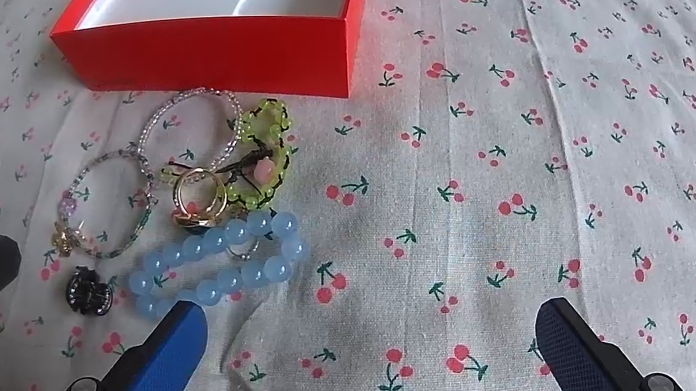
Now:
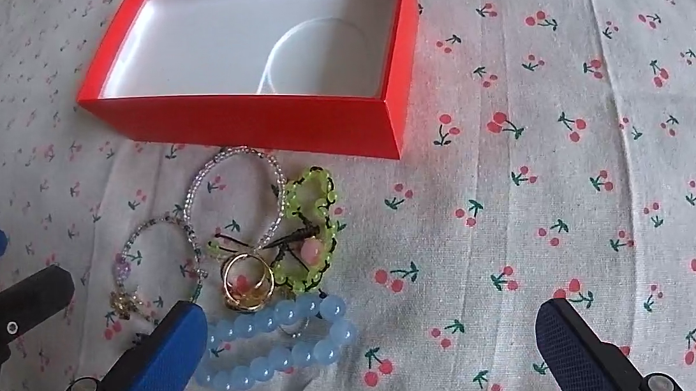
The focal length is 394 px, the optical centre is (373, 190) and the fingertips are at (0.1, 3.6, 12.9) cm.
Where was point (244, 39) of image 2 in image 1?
out of view
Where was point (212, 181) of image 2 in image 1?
[168, 119]
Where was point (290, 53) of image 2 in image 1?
[255, 5]
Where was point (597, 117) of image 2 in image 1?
[524, 69]
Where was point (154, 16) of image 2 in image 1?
out of view
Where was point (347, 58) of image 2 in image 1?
[307, 7]
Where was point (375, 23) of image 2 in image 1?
out of view
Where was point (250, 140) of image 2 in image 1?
[209, 83]
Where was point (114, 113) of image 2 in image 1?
[82, 52]
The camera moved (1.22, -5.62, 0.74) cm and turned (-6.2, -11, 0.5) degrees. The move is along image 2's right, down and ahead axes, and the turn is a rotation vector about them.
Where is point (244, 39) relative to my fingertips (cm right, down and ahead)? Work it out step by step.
Same point in image 1: out of view, so can't triangulate
Depth ≈ 18.6 cm
Right of the camera ≈ -6.7 cm
Down from the camera ≈ -7.9 cm
Offset = (right, down, depth) - fingertips = (-6.7, -7.9, 18.6) - (0.1, 3.6, 12.9) = (-6.8, -11.5, 5.7) cm
Between the fingers? no
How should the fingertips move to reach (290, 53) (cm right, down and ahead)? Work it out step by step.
Same point in image 1: (255, 5)
Lens distortion: too large to triangulate
Depth ≈ 18.0 cm
Right of the camera ≈ -4.0 cm
Down from the camera ≈ -6.6 cm
Offset = (right, down, depth) - fingertips = (-4.0, -6.6, 18.0) - (0.1, 3.6, 12.9) = (-4.1, -10.2, 5.1) cm
Between the fingers? no
